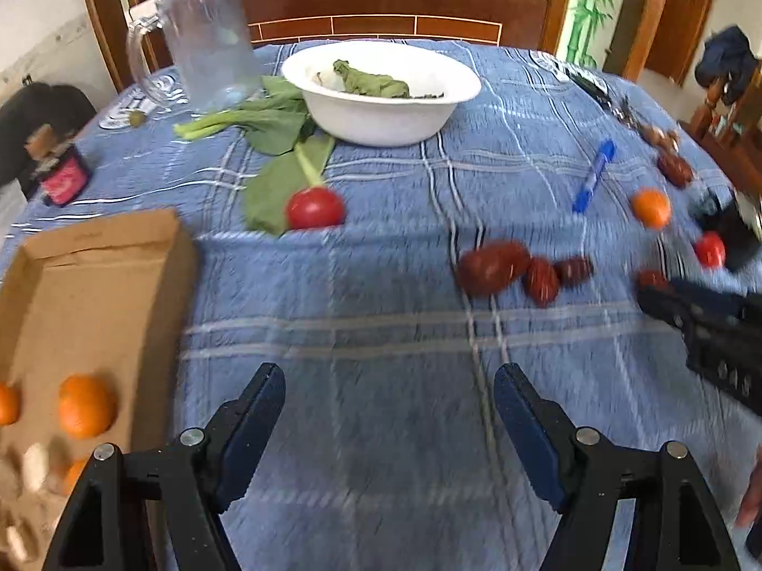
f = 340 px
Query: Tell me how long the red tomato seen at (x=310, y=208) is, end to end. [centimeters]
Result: Approximately 3.3 centimeters.
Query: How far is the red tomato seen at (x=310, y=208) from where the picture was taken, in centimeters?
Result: Approximately 18.0 centimeters.
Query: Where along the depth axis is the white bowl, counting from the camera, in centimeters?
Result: Approximately 20.8 centimeters.
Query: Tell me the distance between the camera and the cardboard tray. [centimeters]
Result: Approximately 17.8 centimeters.
